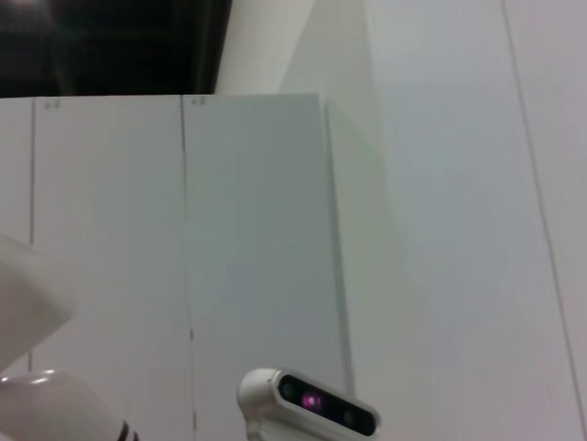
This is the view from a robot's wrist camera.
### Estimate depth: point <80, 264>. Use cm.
Around 140.5 cm.

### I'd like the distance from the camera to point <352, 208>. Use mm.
Around 1373 mm.

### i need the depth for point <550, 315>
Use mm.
Around 689 mm.

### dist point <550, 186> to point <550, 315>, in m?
Around 0.150 m.

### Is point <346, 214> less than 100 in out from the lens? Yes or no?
Yes.

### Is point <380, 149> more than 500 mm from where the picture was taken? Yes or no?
Yes.

